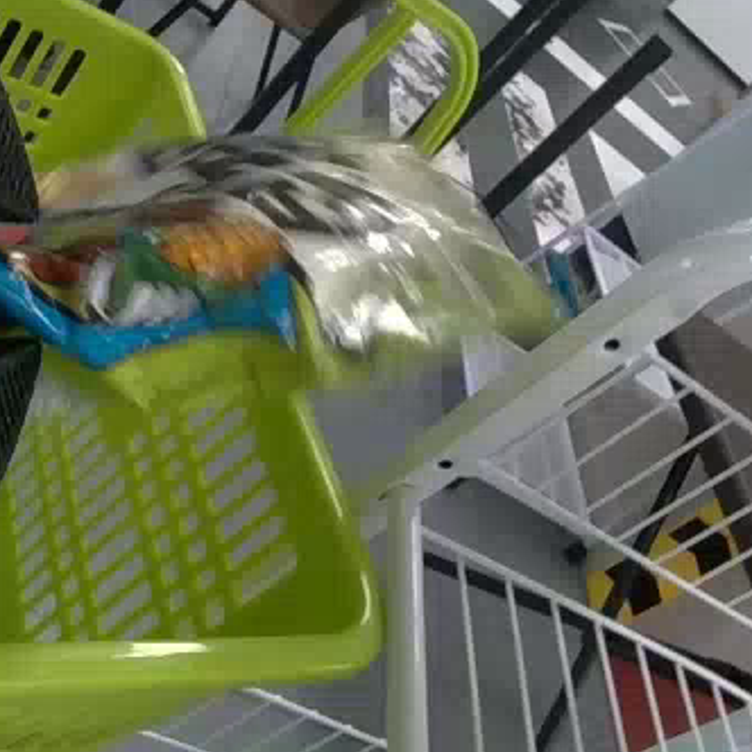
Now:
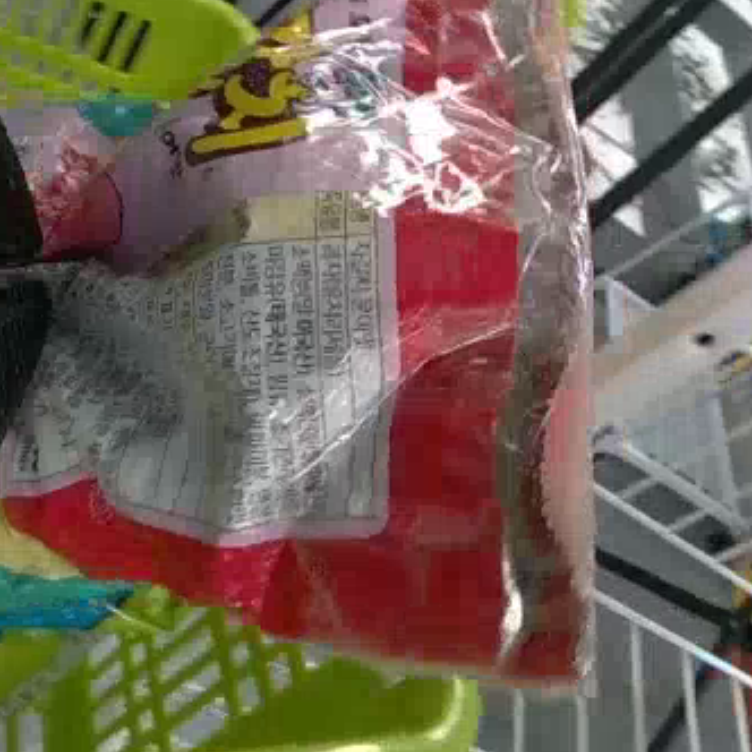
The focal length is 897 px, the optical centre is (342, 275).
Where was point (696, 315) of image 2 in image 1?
[599, 327]
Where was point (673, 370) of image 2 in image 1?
[581, 374]
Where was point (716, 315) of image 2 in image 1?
[616, 326]
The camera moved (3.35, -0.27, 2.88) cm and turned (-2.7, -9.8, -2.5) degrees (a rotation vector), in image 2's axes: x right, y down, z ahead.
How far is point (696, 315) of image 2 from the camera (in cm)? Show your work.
Same point in image 1: (599, 327)
Lens distortion: small
Without the rotation = (599, 327) rotated by (2.7, 9.8, 2.5) degrees = (773, 302)
Shift in x = 773 - 696 = 77 px
Pixels from centre = 773 - 342 = 431 px
Depth = (focal length × move right - pixels from centre × move ahead) / shift = (897 × 3.35 - 431 × 2.88) / 77 = (3004.95 - 1241.28) / 77 = 1763.67 / 77 = 22.9 cm
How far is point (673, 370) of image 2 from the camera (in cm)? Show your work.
Same point in image 1: (581, 374)
Lens distortion: small
Without the rotation = (581, 374) rotated by (2.7, 9.8, 2.5) degrees = (749, 351)
Shift in x = 749 - 673 = 76 px
Pixels from centre = 749 - 342 = 407 px
Depth = (focal length × move right - pixels from centre × move ahead) / shift = (897 × 3.35 - 407 × 2.88) / 76 = (3004.95 - 1172.16) / 76 = 1832.79 / 76 = 24.1 cm
